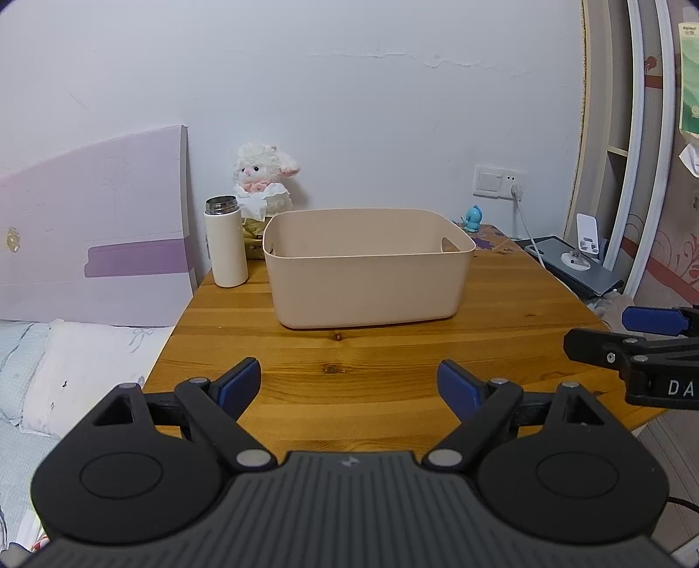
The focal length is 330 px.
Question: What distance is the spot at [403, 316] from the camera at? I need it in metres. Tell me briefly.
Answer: In this image, the depth of the spot at [403, 316] is roughly 0.445 metres.

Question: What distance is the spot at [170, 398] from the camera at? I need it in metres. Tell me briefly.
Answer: In this image, the depth of the spot at [170, 398] is roughly 0.087 metres.

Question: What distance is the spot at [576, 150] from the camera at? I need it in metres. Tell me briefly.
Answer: In this image, the depth of the spot at [576, 150] is roughly 0.805 metres.

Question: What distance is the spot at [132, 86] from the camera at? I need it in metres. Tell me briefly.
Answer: In this image, the depth of the spot at [132, 86] is roughly 0.609 metres.

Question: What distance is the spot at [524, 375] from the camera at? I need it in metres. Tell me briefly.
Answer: In this image, the depth of the spot at [524, 375] is roughly 0.369 metres.

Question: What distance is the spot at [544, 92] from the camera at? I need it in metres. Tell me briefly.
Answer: In this image, the depth of the spot at [544, 92] is roughly 0.715 metres.

